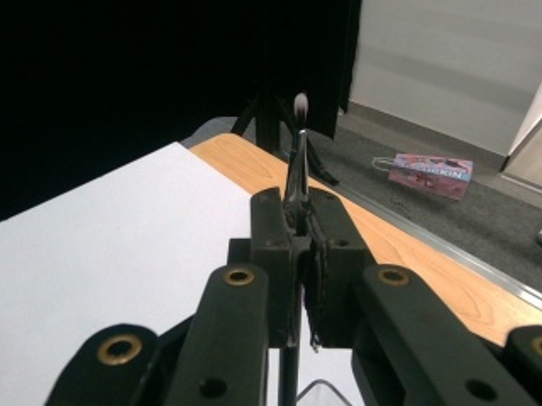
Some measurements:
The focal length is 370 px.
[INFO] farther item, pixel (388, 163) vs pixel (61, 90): Pixel (388, 163)
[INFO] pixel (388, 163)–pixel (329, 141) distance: 32 cm
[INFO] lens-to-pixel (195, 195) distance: 47 cm
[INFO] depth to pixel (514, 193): 146 cm
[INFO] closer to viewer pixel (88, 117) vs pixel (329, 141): Pixel (88, 117)
